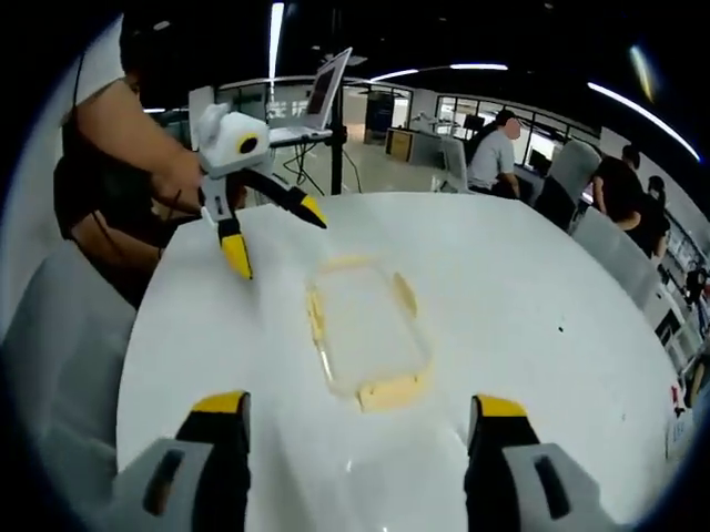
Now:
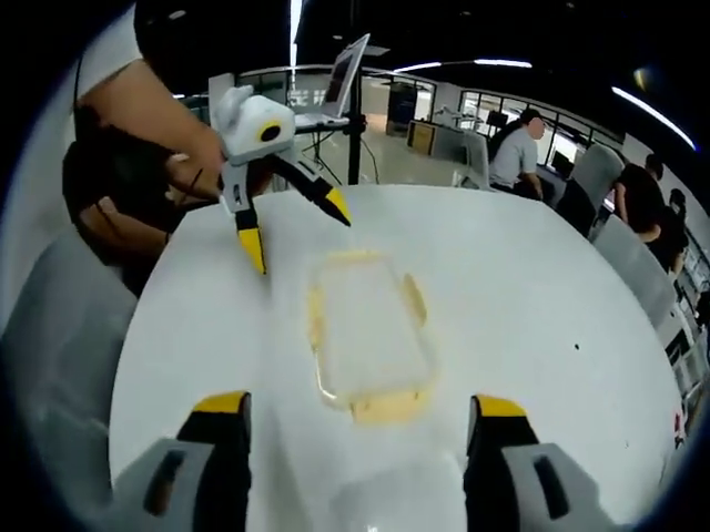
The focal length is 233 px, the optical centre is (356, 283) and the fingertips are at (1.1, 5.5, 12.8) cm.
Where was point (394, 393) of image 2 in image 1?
[396, 378]
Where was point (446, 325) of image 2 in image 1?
[437, 318]
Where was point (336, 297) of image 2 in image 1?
[332, 297]
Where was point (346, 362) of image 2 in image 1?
[347, 354]
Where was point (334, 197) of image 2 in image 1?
[310, 204]
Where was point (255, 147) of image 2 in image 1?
[235, 160]
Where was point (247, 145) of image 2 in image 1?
[227, 158]
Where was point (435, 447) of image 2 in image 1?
[435, 423]
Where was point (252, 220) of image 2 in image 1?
[234, 227]
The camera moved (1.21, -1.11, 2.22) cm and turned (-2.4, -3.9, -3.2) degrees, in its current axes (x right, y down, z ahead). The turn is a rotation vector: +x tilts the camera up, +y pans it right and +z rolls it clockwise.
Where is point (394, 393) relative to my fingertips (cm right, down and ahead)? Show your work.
Same point in image 1: (396, 378)
Lens distortion: too large to triangulate
Depth ≈ 17.9 cm
Right of the camera ≈ 3.2 cm
Down from the camera ≈ 9.2 cm
Offset = (right, down, depth) - fingertips = (3.2, 9.2, 17.9) - (1.1, 5.5, 12.8) = (2.1, 3.7, 5.1) cm
Between the fingers? no
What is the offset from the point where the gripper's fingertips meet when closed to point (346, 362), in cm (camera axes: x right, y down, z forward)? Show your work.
Same point in image 1: (347, 354)
Lens distortion: small
Without the rotation = (347, 354) rotated by (2.4, 3.9, 3.2) degrees = (359, 343)
Shift in y = 343 - 362 = -19 px
Pixels from centre = 343 - 283 = 60 px
Depth = (focal length * move down - pixels from centre * move ahead) / shift = (233 * (-1.11) - 60 * 2.22) / (-19) = (-258.63 - 133.2) / (-19) = -391.83 / (-19) = 20.6 cm
Right of the camera ≈ -0.9 cm
Down from the camera ≈ 7.3 cm
Offset = (right, down, depth) - fingertips = (-0.9, 7.3, 20.6) - (1.1, 5.5, 12.8) = (-2.0, 1.8, 7.8) cm
Between the fingers? no
